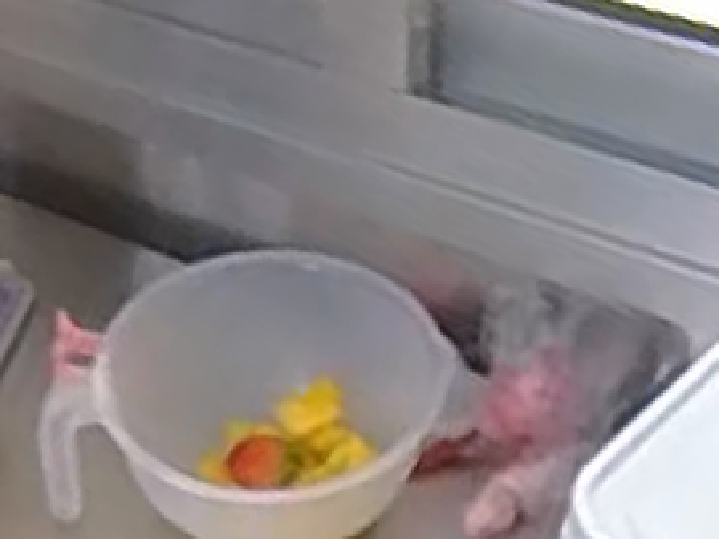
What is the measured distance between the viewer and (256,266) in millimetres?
871

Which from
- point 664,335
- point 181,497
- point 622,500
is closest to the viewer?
point 622,500

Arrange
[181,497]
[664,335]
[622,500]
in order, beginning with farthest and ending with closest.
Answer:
[664,335] > [181,497] > [622,500]

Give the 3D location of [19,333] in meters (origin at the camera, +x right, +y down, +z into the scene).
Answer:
(-0.182, 0.034, 0.982)

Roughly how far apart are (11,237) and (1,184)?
38 millimetres

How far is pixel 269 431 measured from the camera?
2.933ft

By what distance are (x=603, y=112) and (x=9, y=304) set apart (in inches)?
12.80

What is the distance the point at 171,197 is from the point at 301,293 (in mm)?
190

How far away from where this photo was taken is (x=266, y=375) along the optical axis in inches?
34.90

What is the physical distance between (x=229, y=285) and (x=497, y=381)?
0.139 m

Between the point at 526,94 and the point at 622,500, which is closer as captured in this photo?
the point at 622,500

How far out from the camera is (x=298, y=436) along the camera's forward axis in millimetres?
895

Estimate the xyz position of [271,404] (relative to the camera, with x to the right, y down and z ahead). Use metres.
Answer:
(-0.043, 0.066, 0.896)

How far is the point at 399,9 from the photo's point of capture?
867 millimetres

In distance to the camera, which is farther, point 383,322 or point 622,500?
point 383,322

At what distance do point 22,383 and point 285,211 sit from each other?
0.170 metres

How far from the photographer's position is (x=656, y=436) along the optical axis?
74.7 cm

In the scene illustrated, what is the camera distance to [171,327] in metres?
0.869

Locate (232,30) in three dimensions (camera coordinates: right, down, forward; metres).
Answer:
(-0.069, -0.129, 0.996)

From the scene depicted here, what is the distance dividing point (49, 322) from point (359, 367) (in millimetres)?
211

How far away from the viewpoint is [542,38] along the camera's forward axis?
36.10 inches

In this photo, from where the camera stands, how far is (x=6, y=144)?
108.7 cm
